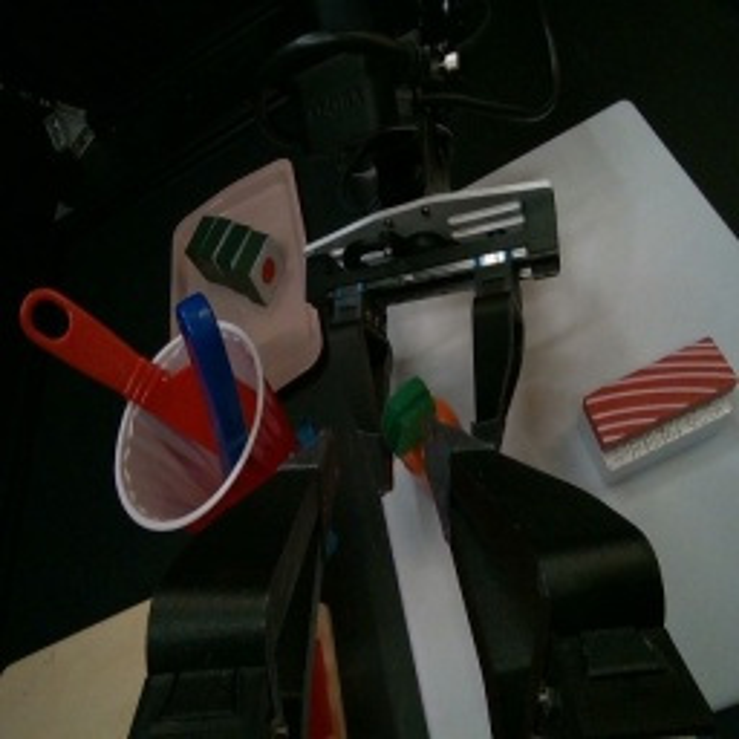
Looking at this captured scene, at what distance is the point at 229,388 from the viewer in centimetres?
22.3

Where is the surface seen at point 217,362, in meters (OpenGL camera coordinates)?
(-0.072, 0.004, -0.214)

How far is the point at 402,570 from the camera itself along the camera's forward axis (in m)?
0.297

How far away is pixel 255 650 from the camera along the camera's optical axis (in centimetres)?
6.9

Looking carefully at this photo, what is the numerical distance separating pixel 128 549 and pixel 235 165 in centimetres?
33.2

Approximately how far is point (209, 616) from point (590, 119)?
0.427 metres

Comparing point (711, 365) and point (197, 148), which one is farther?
point (197, 148)

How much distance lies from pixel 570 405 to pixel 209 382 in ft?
0.747

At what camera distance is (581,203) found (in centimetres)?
35.7

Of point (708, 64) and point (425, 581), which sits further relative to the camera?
point (708, 64)

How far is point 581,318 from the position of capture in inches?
12.65

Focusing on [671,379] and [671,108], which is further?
[671,108]

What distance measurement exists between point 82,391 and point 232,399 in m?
0.325

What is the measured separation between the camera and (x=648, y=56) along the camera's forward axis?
15.52 inches

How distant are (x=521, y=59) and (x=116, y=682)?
0.494 m

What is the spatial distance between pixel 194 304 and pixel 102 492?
27.2 centimetres

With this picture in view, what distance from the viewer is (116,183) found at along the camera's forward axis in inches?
23.25

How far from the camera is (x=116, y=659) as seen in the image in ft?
0.719

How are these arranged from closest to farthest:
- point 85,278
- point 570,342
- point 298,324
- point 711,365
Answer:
point 711,365 < point 570,342 < point 298,324 < point 85,278

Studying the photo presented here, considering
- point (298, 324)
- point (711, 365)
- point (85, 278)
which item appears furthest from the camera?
point (85, 278)

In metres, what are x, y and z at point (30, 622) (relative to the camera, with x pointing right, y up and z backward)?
(-0.283, -0.156, -0.373)

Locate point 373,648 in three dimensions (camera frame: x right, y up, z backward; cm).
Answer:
(0.2, -13.1, -28.7)

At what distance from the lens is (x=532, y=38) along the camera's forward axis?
0.449 metres
